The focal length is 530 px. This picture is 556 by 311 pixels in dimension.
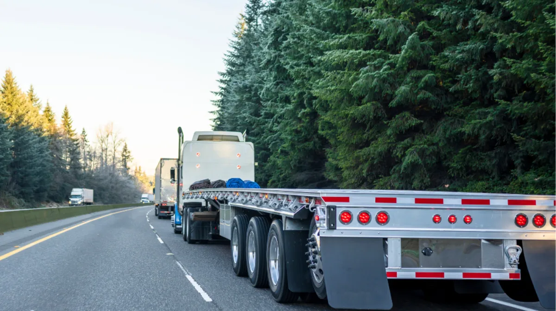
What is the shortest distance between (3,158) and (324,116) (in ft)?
148

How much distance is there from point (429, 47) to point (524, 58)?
4.10 metres

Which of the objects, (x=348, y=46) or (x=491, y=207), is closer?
(x=491, y=207)

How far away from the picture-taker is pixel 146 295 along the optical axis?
7547 millimetres

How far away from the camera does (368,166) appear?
742 inches

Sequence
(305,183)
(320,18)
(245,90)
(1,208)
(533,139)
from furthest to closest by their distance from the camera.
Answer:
(1,208), (245,90), (305,183), (320,18), (533,139)

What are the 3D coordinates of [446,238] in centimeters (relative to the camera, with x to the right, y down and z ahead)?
(182, 89, 569)

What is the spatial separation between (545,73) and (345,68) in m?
7.71

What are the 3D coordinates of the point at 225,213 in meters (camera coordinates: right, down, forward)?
(-1.14, 1.26, 11.59)

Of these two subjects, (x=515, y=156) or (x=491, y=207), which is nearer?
(x=491, y=207)

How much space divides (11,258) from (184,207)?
589 centimetres

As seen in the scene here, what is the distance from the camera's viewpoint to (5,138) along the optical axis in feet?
182

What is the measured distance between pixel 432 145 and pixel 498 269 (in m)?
11.7

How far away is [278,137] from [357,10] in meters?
13.8

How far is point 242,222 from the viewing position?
955cm

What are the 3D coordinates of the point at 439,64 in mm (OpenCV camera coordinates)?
(5032, -2829, 16453)

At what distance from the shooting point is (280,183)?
1275 inches

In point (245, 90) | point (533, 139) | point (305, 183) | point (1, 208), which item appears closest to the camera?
point (533, 139)

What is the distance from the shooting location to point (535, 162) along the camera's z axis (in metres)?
13.9

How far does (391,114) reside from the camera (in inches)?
763

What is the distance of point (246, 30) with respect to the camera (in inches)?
1902

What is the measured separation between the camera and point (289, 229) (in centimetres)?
692

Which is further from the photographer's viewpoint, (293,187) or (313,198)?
(293,187)
